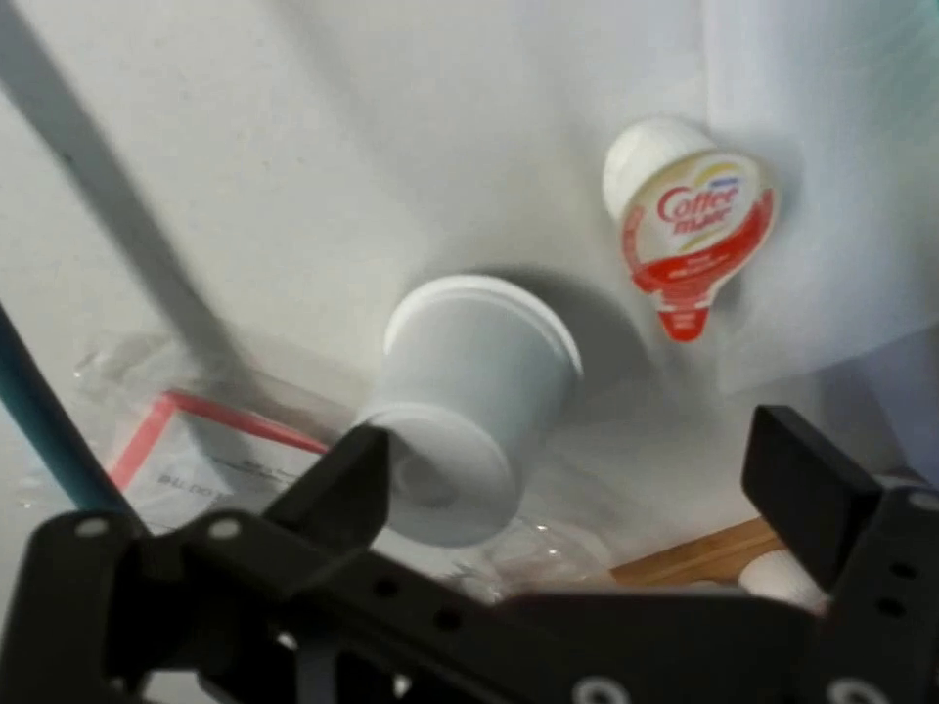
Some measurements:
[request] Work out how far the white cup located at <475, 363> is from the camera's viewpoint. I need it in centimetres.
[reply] Roughly 16 centimetres from the viewpoint.
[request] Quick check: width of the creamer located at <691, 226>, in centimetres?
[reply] 4 centimetres, roughly.
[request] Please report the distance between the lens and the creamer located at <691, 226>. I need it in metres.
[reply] About 0.15 metres from the camera.
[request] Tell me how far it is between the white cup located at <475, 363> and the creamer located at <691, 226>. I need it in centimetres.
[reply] Best guess: 5 centimetres.
